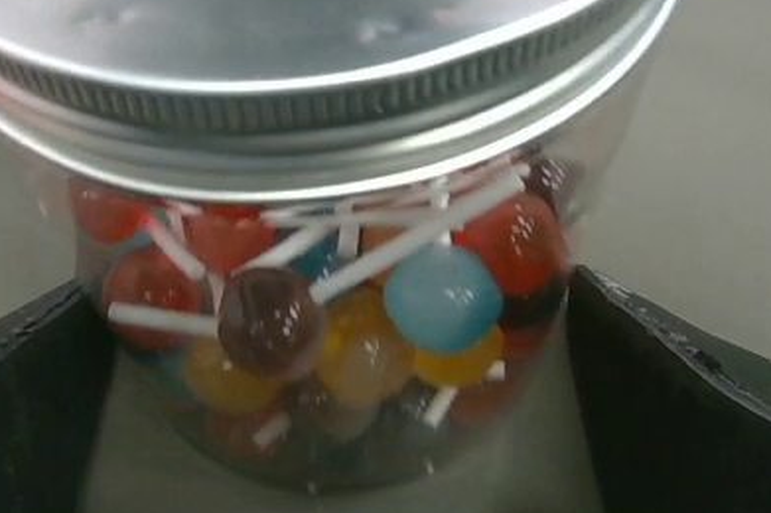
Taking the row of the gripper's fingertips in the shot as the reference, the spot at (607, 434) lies below it.
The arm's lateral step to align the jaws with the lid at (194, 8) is 1.2 centimetres left.
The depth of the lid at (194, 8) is 6.0 centimetres.
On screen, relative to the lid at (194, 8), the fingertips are lower.
